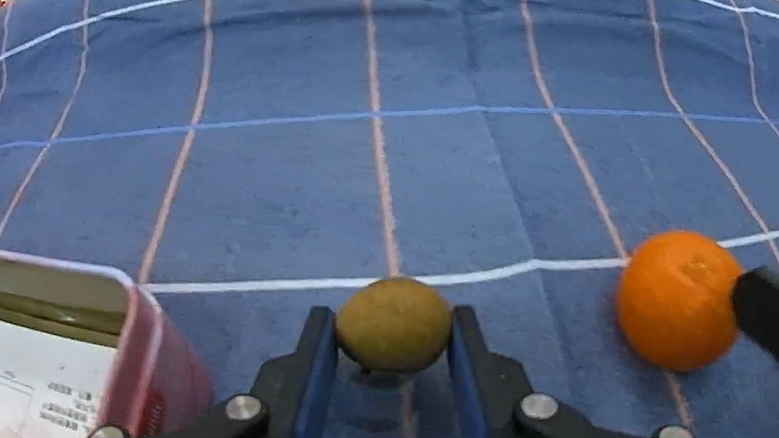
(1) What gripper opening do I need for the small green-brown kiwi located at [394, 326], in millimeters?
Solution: 28
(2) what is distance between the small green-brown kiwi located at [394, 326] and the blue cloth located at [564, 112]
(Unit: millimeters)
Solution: 161
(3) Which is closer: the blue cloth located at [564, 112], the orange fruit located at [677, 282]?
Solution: orange fruit
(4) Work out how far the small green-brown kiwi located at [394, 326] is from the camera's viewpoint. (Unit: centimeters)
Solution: 11
